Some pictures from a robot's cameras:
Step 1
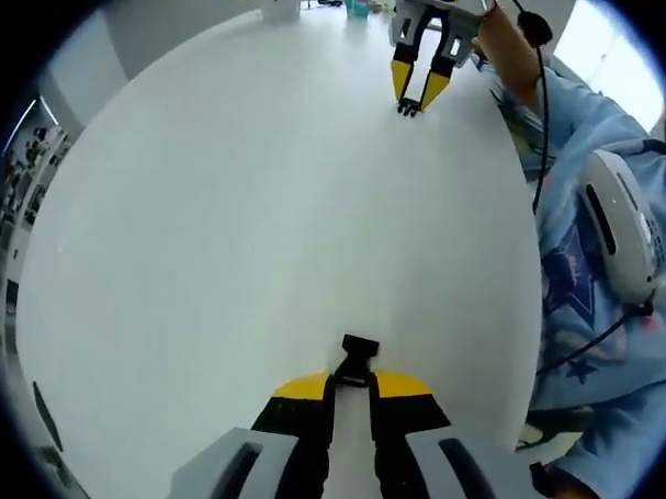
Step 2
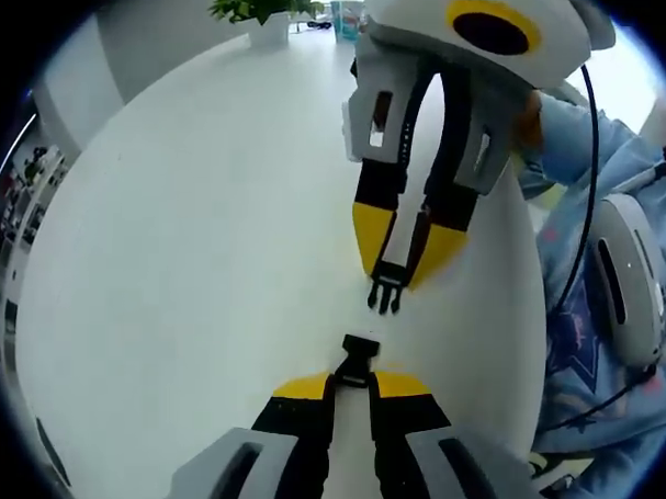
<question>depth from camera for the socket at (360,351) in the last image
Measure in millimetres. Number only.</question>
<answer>124</answer>
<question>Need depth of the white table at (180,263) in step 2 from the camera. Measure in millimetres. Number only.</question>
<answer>160</answer>
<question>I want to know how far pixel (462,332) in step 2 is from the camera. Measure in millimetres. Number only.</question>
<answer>132</answer>
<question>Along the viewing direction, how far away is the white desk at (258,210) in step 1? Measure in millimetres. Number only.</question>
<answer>165</answer>
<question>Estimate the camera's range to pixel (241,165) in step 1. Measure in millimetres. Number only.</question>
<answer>183</answer>
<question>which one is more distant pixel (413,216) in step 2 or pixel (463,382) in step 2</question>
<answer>pixel (413,216) in step 2</answer>
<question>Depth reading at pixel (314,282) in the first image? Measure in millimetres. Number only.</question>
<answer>145</answer>
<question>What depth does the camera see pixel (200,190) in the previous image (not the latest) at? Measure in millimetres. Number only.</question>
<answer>175</answer>
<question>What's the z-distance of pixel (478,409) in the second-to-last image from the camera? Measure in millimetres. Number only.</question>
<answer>108</answer>
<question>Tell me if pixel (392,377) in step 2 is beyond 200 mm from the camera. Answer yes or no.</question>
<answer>No</answer>
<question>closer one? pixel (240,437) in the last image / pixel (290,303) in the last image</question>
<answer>pixel (240,437) in the last image</answer>
